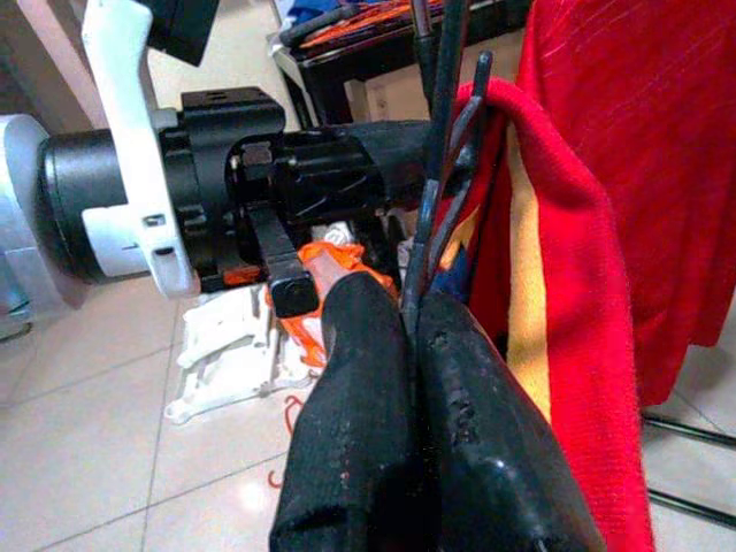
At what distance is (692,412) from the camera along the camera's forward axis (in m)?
0.85

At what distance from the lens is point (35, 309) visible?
0.444ft

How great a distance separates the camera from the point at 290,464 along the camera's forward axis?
5.8cm

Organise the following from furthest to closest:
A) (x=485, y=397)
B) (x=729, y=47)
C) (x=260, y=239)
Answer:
(x=729, y=47) > (x=260, y=239) > (x=485, y=397)

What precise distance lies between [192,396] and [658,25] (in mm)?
1190

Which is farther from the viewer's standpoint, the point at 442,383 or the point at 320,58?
the point at 320,58

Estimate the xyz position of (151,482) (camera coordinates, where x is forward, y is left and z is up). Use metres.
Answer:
(1.051, 0.488, -0.480)

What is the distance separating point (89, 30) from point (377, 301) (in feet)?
0.33

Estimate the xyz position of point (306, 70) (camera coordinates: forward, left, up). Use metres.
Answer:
(0.968, 0.125, 0.420)

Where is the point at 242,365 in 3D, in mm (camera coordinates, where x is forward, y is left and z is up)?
(1217, 326, -246)

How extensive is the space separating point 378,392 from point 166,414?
4.186ft

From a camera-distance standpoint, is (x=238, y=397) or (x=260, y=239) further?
(x=238, y=397)

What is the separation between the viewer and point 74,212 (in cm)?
13.4

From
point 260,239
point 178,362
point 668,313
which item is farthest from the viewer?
point 178,362

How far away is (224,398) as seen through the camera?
116.0 cm

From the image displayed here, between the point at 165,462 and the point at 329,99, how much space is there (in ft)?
3.00

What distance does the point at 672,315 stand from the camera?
24.18 inches

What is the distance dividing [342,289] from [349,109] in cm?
101.8

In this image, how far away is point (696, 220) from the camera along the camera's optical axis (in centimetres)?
55.5

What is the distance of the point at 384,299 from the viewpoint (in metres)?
0.09

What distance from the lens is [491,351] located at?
2.80 inches

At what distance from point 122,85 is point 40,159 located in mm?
37

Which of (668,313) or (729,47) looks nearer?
(729,47)
